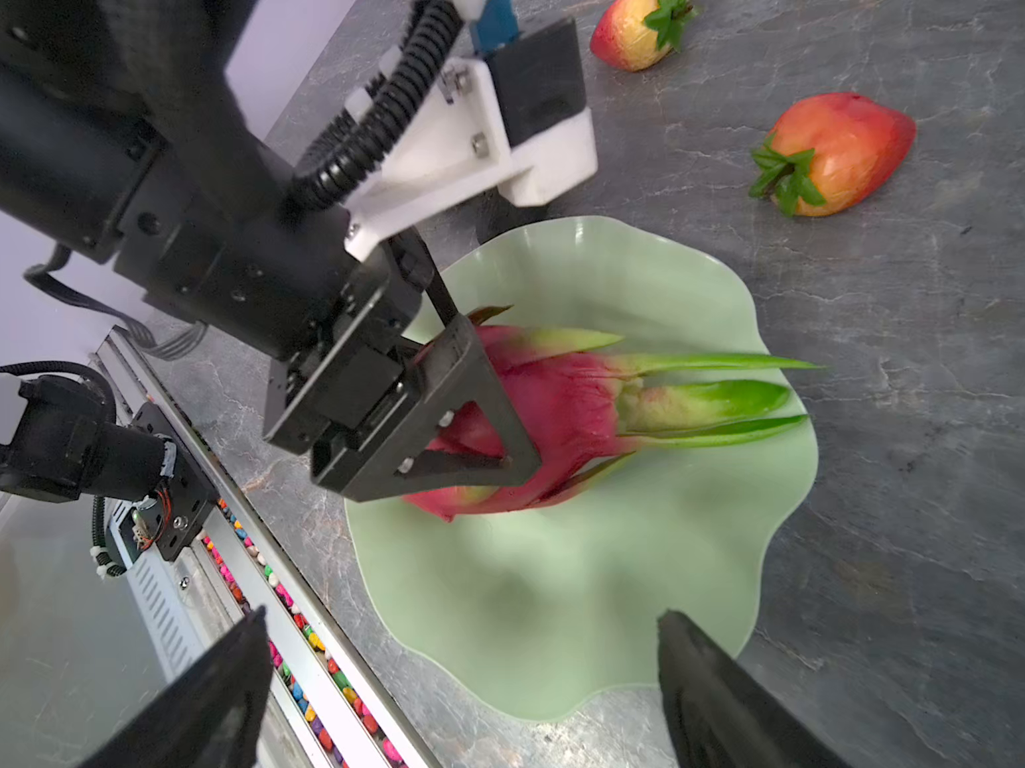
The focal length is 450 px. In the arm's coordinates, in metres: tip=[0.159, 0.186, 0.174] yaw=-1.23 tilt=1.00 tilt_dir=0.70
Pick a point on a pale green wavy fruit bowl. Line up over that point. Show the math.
Pale green wavy fruit bowl: pixel (577, 585)
Going straight down, the gripper lands at: (601, 622)
Offset right in the picture ≈ -0.013 m
Offset up in the picture ≈ 0.016 m
Picture right, in the arm's axes = (cos(yaw), sin(yaw)) = (cos(-1.23), sin(-1.23)) = (0.334, -0.942)
Picture up, in the arm's axes = (-sin(yaw), cos(yaw)) = (0.942, 0.334)
Move = offset right × picture right + offset up × picture up = -0.013 × (0.334, -0.942) + 0.016 × (0.942, 0.334) = (0.011, 0.018) m
Goal = tip + move = (0.159, 0.186) + (0.011, 0.018) = (0.170, 0.204) m
Distance to move = √(0.011² + 0.018²) = 0.021 m
Lined up before the move (within 0.02 m)? 0.021 ≥ 0.02, so no
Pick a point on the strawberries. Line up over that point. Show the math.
Strawberries: pixel (639, 34)
Going straight down, the gripper lands at: (601, 622)
Offset right in the picture ≈ 0.076 m
Offset up in the picture ≈ 0.348 m
Picture right, in the arm's axes = (cos(yaw), sin(yaw)) = (cos(-1.23), sin(-1.23)) = (0.334, -0.942)
Picture up, in the arm's axes = (-sin(yaw), cos(yaw)) = (0.942, 0.334)
Move = offset right × picture right + offset up × picture up = 0.076 × (0.334, -0.942) + 0.348 × (0.942, 0.334) = (0.353, 0.045) m
Goal = tip + move = (0.159, 0.186) + (0.353, 0.045) = (0.512, 0.231) m
Distance to move = √(0.353² + 0.045²) = 0.356 m
Lined up before the move (within 0.02 m)? 0.356 ≥ 0.02, so no
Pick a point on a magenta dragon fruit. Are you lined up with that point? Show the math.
Magenta dragon fruit: pixel (564, 400)
Going straight down, the gripper lands at: (601, 622)
Offset right in the picture ≈ 0.006 m (measured in the arm's xy plane; from this camera angle, the point appears left of the landing spot)
Offset up in the picture ≈ 0.085 m
Picture right, in the arm's axes = (cos(yaw), sin(yaw)) = (cos(-1.23), sin(-1.23)) = (0.334, -0.942)
Picture up, in the arm's axes = (-sin(yaw), cos(yaw)) = (0.942, 0.334)
Move = offset right × picture right + offset up × picture up = 0.006 × (0.334, -0.942) + 0.085 × (0.942, 0.334) = (0.082, 0.023) m
Goal = tip + move = (0.159, 0.186) + (0.082, 0.023) = (0.241, 0.209) m
Distance to move = √(0.082² + 0.023²) = 0.085 m
Lined up (within 0.02 m)? 0.085 ≥ 0.02, so no
